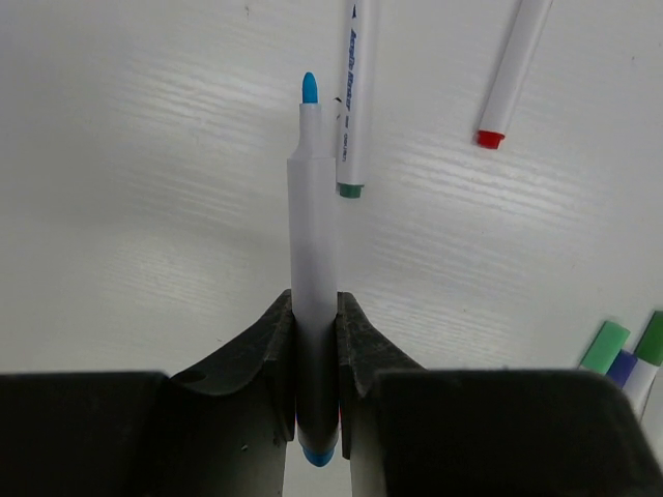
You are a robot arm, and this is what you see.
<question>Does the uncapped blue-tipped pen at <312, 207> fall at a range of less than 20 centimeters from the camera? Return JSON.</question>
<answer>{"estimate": true}</answer>
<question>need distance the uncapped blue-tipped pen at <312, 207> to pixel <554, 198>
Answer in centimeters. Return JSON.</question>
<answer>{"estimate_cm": 16}</answer>
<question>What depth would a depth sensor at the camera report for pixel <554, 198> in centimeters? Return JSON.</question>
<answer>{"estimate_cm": 21}</answer>
